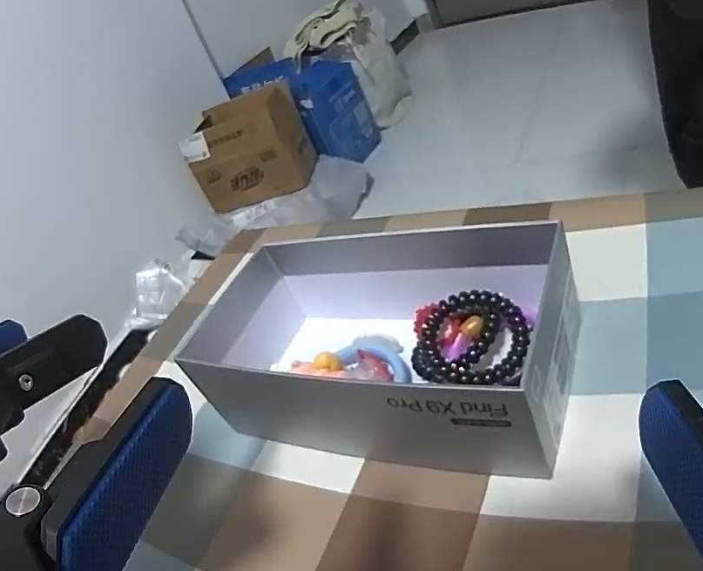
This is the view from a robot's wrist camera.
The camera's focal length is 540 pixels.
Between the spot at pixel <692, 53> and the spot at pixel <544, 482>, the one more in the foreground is the spot at pixel <544, 482>.
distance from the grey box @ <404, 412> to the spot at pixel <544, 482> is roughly 0.066 m
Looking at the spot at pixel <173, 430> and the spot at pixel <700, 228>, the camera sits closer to the spot at pixel <173, 430>.
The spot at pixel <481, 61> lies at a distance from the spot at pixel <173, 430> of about 2.015 m.
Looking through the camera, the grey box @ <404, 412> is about 0.203 m away.
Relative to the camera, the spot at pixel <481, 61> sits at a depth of 1.847 m.
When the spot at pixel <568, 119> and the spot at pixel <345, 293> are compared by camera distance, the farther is the spot at pixel <568, 119>.
